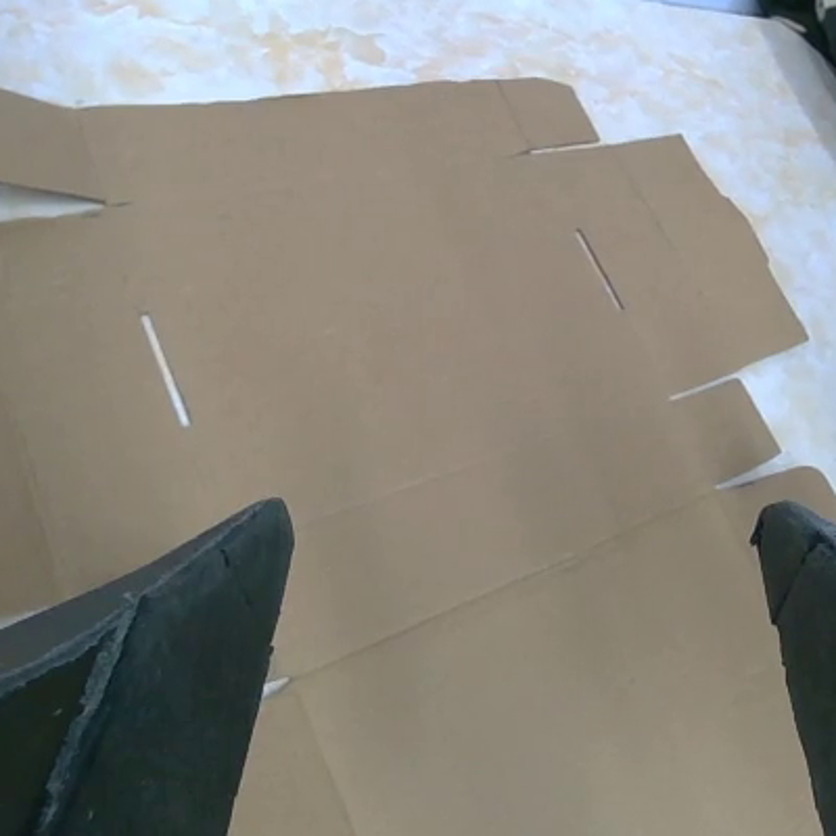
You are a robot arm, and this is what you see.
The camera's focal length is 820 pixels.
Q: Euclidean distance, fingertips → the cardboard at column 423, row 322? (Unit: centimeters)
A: 29.9 centimeters.
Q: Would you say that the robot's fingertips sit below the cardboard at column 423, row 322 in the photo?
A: Yes.
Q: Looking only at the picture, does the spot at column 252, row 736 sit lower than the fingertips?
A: Yes.
